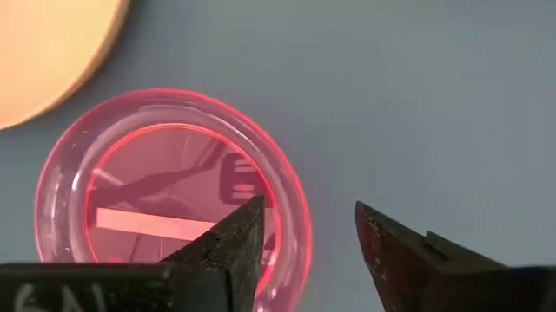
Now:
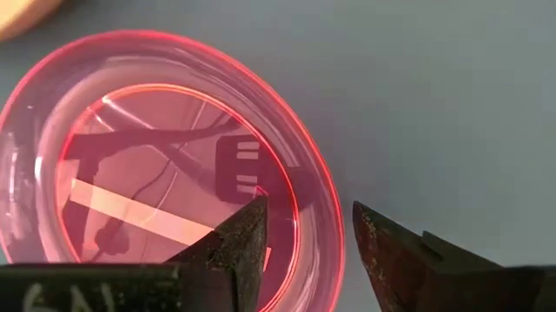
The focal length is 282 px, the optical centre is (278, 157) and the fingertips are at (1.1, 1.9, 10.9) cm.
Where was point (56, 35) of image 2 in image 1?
[86, 100]
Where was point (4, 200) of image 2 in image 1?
[47, 223]
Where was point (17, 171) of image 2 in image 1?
[58, 198]
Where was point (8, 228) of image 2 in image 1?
[49, 248]
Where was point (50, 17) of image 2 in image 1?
[80, 89]
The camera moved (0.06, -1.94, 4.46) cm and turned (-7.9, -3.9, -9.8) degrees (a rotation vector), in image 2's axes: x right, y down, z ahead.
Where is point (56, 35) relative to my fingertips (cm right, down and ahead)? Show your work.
Match in image 1: (86, 100)
Lens distortion: small
With the camera's turn undone = (86, 100) rotated by (7.9, 3.9, 9.8) degrees = (121, 31)
Shift in x = 121 - 56 = 65 px
Pixels from centre = 121 - 278 = -157 px
Depth = (focal length × move right - pixels from centre × move ahead) / shift = (282 × 0.06 - (-157) × 4.46) / 65 = (16.92 - (-700.22)) / 65 = 717.14 / 65 = 11.0 cm
Right of the camera = (x - centre x) × depth / focal length = (56 - 278) × 11.0 / 282 = -8.7 cm
Down from the camera = (y - centre y) × depth / focal length = (35 - 157) × 11.0 / 282 = -4.8 cm
From the fingertips = (right, down, depth) - fingertips = (-8.7, -4.8, 11.0) - (1.1, 1.9, 10.9) = (-9.8, -6.7, 0.1) cm
If I closed now, would that point be between the fingertips? no
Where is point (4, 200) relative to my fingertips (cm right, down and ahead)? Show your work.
Match in image 1: (47, 223)
Lens distortion: small
With the camera's turn undone = (47, 223) rotated by (7.9, 3.9, 9.8) degrees = (76, 145)
Shift in x = 76 - 4 = 72 px
Pixels from centre = 76 - 278 = -202 px
Depth = (focal length × move right - pixels from centre × move ahead) / shift = (282 × 0.06 - (-202) × 4.46) / 72 = (16.92 - (-900.92)) / 72 = 917.84 / 72 = 12.7 cm
Right of the camera ≈ -12.5 cm
Down from the camera ≈ 2.0 cm
From the fingertips = (right, down, depth) - fingertips = (-12.5, 2.0, 12.7) - (1.1, 1.9, 10.9) = (-13.6, 0.1, 1.8) cm
If I closed now, would that point be between the fingertips? no
